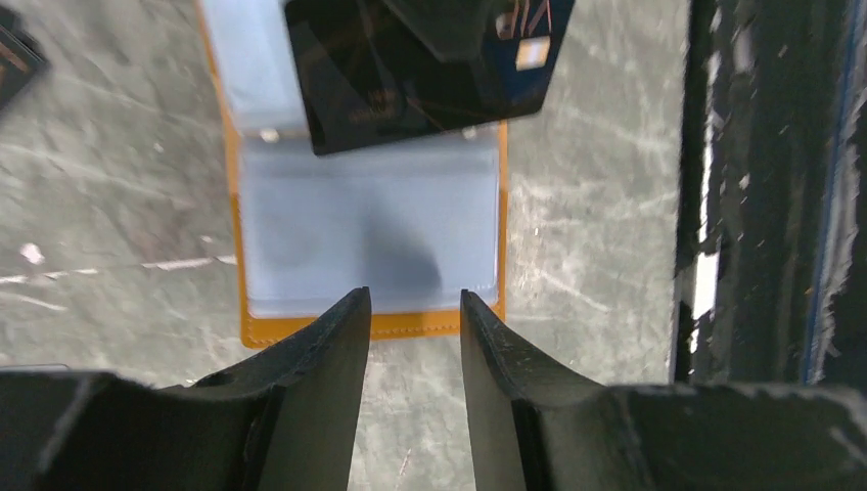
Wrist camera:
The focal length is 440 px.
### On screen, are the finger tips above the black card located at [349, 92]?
no

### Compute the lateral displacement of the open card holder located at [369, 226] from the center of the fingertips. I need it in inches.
left 0.7 inches

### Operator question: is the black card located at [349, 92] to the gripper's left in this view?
yes

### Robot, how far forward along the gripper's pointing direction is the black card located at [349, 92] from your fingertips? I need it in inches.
1.6 inches

